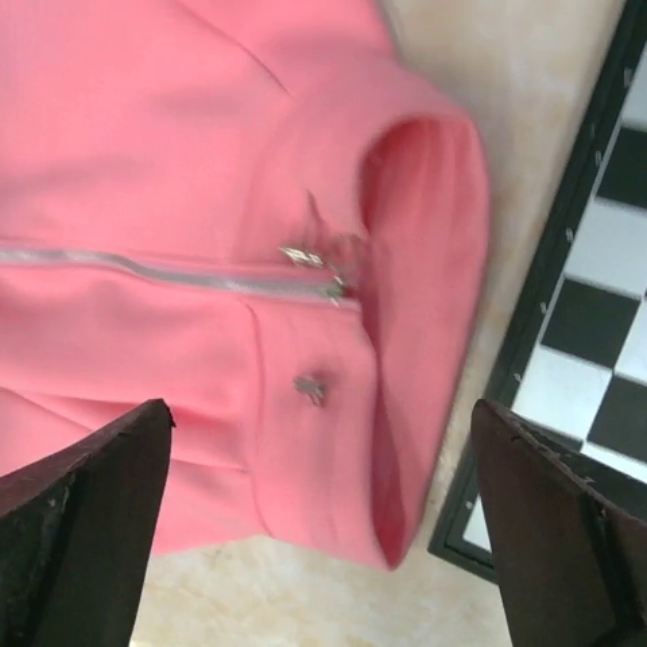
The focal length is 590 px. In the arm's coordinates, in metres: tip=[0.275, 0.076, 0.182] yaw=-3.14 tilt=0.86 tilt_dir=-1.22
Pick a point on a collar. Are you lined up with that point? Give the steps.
Collar: pixel (423, 283)
Spot straight below the gripper: (443, 345)
Error right in the image: about -0.010 m
Error up in the image: about 0.032 m
Image right, in the arm's axes = (cos(yaw), sin(yaw)) = (cos(-3.14), sin(-3.14)) = (-1.000, -0.002)
Image up, in the arm's axes = (-sin(yaw), cos(yaw)) = (0.002, -1.000)
Move = error right * image right + error up * image up = -0.010 * (-1.000, -0.002) + 0.032 * (0.002, -1.000) = (0.010, -0.032) m
New position = tip + move = (0.275, 0.076) + (0.010, -0.032) = (0.285, 0.044) m
Distance to move = sqrt(0.010^2 + (-0.032)^2) = 0.034 m
Lined up (within 0.02 m)? 0.034 >= 0.02, so no
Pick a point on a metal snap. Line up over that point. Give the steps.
Metal snap: pixel (310, 388)
Spot straight below the gripper: (443, 345)
Error right in the image: about -0.071 m
Error up in the image: about -0.027 m
Image right, in the arm's axes = (cos(yaw), sin(yaw)) = (cos(-3.14), sin(-3.14)) = (-1.000, -0.002)
Image up, in the arm's axes = (-sin(yaw), cos(yaw)) = (0.002, -1.000)
Move = error right * image right + error up * image up = -0.071 * (-1.000, -0.002) + (-0.027) * (0.002, -1.000) = (0.071, 0.027) m
New position = tip + move = (0.275, 0.076) + (0.071, 0.027) = (0.346, 0.103) m
Distance to move = sqrt(0.071^2 + 0.027^2) = 0.076 m
Lined up before the move (within 0.02 m)? 0.076 >= 0.02, so no
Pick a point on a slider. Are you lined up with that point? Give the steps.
Slider: pixel (332, 286)
Spot straight below the gripper: (443, 345)
Error right in the image: about -0.059 m
Error up in the image: about 0.030 m
Image right, in the arm's axes = (cos(yaw), sin(yaw)) = (cos(-3.14), sin(-3.14)) = (-1.000, -0.002)
Image up, in the arm's axes = (-sin(yaw), cos(yaw)) = (0.002, -1.000)
Move = error right * image right + error up * image up = -0.059 * (-1.000, -0.002) + 0.030 * (0.002, -1.000) = (0.059, -0.030) m
New position = tip + move = (0.275, 0.076) + (0.059, -0.030) = (0.334, 0.046) m
Distance to move = sqrt(0.059^2 + (-0.030)^2) = 0.066 m
Lined up (within 0.02 m)? 0.066 >= 0.02, so no
